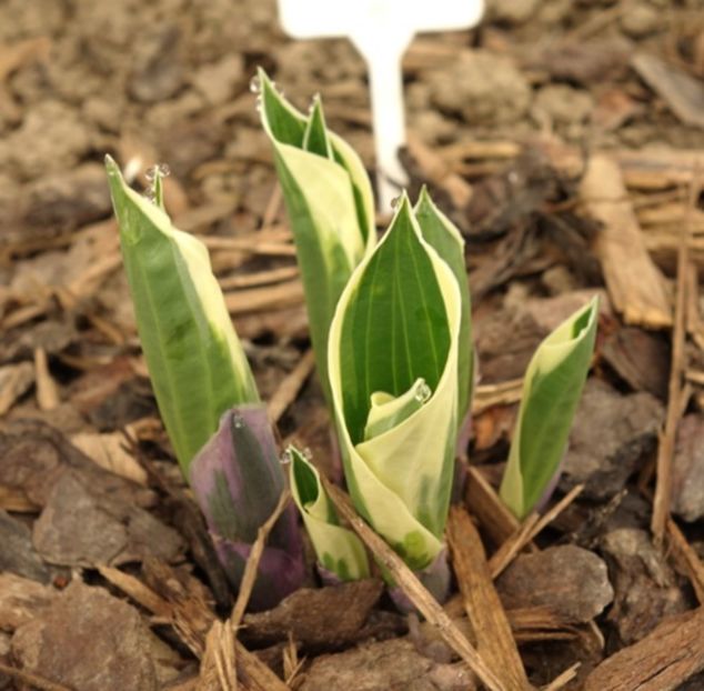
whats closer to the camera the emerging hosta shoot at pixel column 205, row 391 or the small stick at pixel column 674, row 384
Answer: The emerging hosta shoot sits closer.
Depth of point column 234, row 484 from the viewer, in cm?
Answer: Roughly 36.9 centimeters.
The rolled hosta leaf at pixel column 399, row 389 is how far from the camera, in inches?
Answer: It's 14.4 inches away.
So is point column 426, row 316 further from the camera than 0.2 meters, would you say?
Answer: Yes.
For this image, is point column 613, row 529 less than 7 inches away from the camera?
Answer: No.
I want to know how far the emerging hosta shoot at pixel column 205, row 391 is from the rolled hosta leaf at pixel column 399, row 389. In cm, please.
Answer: Around 4.2 centimeters, point to point.
